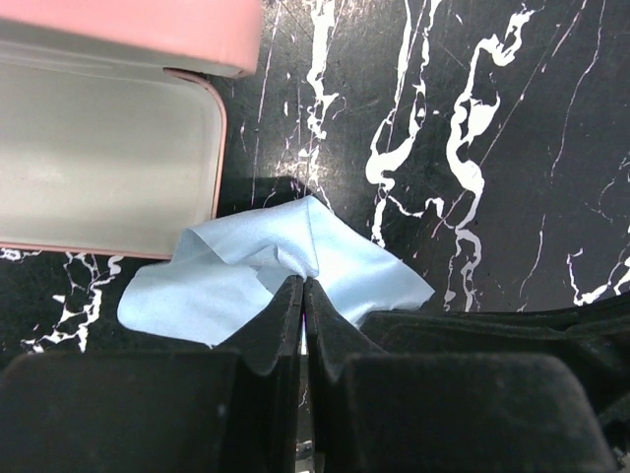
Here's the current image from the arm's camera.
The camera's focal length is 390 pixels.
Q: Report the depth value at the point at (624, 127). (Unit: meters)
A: 0.198
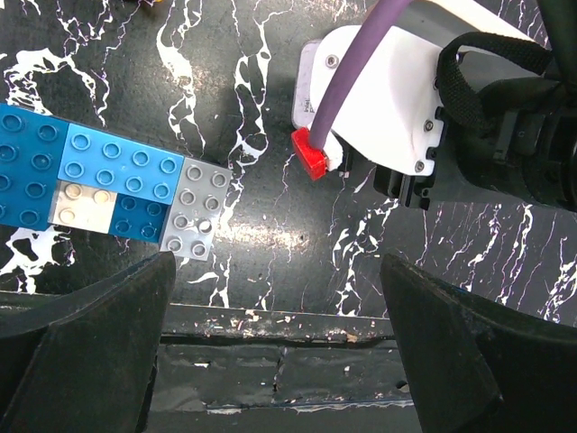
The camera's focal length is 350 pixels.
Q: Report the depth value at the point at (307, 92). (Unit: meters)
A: 0.163
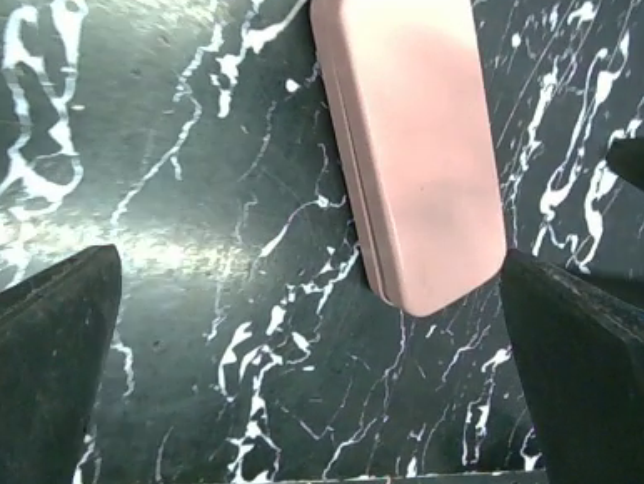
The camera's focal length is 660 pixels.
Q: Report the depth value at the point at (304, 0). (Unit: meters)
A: 0.280
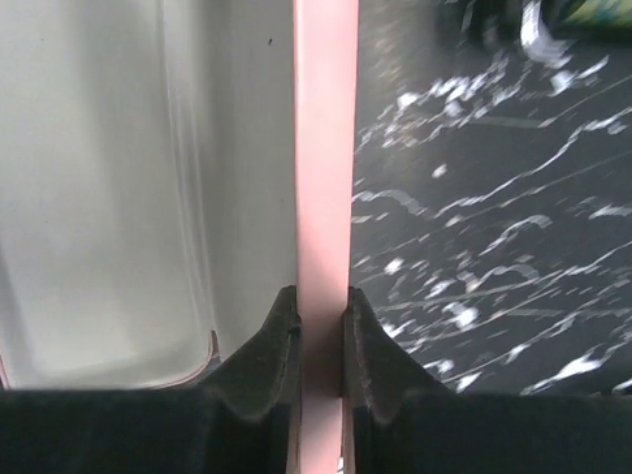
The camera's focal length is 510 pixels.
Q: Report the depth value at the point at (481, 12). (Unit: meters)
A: 0.212
